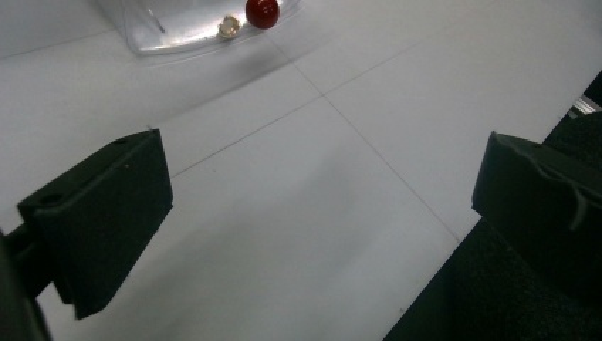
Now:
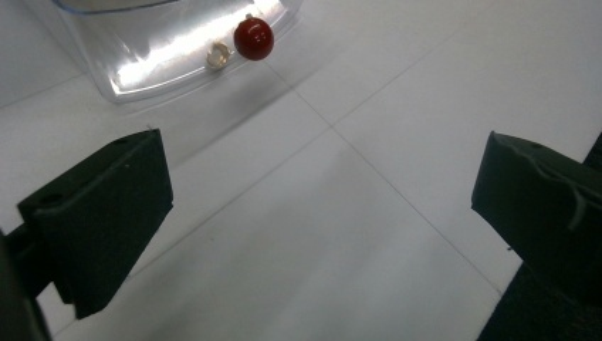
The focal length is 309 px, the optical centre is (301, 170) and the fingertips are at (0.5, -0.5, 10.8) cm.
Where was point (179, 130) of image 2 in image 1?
[191, 83]
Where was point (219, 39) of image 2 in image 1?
[231, 12]
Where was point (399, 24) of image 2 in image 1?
[389, 21]
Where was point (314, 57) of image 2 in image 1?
[311, 39]
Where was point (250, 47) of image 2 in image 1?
[259, 16]
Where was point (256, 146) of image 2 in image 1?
[256, 104]
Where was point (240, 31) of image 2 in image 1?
[251, 3]
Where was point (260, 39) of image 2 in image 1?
[268, 10]
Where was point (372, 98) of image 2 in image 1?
[361, 77]
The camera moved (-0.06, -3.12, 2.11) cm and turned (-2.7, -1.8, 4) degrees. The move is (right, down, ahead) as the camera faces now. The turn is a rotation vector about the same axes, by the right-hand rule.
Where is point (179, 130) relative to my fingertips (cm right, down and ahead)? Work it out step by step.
Same point in image 1: (191, 83)
Lens distortion: small
Corrected for the turn = (191, 83) rotated by (2.7, 1.8, -4) degrees = (194, 76)
Disparity in y = 76 − 130 = -54 px
Pixels from centre = 76 − 170 = -94 px
Depth = (focal length × move down − pixels from centre × move ahead) / disparity = (309 × (-3.12) − (-94) × 2.11) / (-54) = (-964.08 − (-198.34)) / (-54) = -765.74 / (-54) = 14.2 cm
Right of the camera = (x − centre x) × depth / focal length = (179 − 301) × 14.2 / 309 = -5.6 cm
Down from the camera = (y − centre y) × depth / focal length = (130 − 170) × 14.2 / 309 = -1.8 cm
Offset = (right, down, depth) − fingertips = (-5.6, -1.8, 14.2) − (0.5, -0.5, 10.8) = (-6.1, -1.3, 3.4) cm
If I closed now, would that point be between the fingertips? no
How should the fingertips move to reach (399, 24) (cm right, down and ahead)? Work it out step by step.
Same point in image 1: (389, 21)
Lens distortion: small
Corrected for the turn = (389, 21) rotated by (2.7, 1.8, -4) degrees = (390, -5)
Disparity in y = -5 − 24 = -29 px
Pixels from centre = -5 − 170 = -175 px
Depth = (focal length × move down − pixels from centre × move ahead) / disparity = (309 × (-3.12) − (-175) × 2.11) / (-29) = (-964.08 − (-369.25)) / (-29) = -594.83 / (-29) = 20.5 cm
Right of the camera ≈ 6.6 cm
Down from the camera ≈ -9.8 cm
Offset = (right, down, depth) − fingertips = (6.6, -9.8, 20.5) − (0.5, -0.5, 10.8) = (6.1, -9.3, 9.7) cm
If I closed now, would that point be between the fingertips? no
